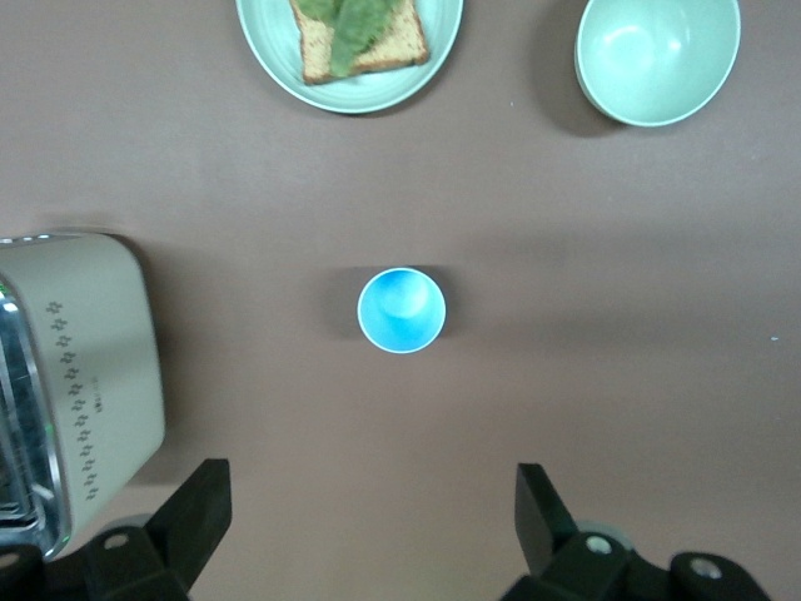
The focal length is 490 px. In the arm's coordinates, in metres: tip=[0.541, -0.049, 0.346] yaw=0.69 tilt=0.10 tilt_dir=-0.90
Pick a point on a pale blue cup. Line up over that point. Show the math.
Pale blue cup: pixel (402, 303)
Going straight down, the gripper lands at: (395, 302)
Gap right in the picture ≈ 0.008 m
Gap up in the picture ≈ -0.001 m
Picture right, in the arm's axes = (cos(yaw), sin(yaw)) = (cos(0.69), sin(0.69)) = (0.771, 0.637)
Picture up, in the arm's axes = (-sin(yaw), cos(yaw)) = (-0.637, 0.771)
Move = gap right × picture right + gap up × picture up = 0.008 × (0.771, 0.637) + (-0.001) × (-0.637, 0.771) = (0.007, 0.004) m
New position = tip + move = (0.541, -0.049) + (0.007, 0.004) = (0.548, -0.045) m
Distance to move = √(0.007² + 0.004²) = 0.008 m
Lined up before the move (within 0.02 m)? 0.008 < 0.02, so yes
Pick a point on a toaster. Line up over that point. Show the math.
Toaster: pixel (81, 401)
Going straight down, the gripper lands at: (395, 302)
Gap right in the picture ≈ -0.249 m
Gap up in the picture ≈ -0.051 m
Picture right, in the arm's axes = (cos(yaw), sin(yaw)) = (cos(0.69), sin(0.69)) = (0.771, 0.637)
Picture up, in the arm's axes = (-sin(yaw), cos(yaw)) = (-0.637, 0.771)
Move = gap right × picture right + gap up × picture up = -0.249 × (0.771, 0.637) + (-0.051) × (-0.637, 0.771) = (-0.159, -0.198) m
New position = tip + move = (0.541, -0.049) + (-0.159, -0.198) = (0.382, -0.247) m
Distance to move = √((-0.159)² + (-0.198)²) = 0.254 m
Lined up before the move (within 0.02 m)? 0.254 ≥ 0.02, so no
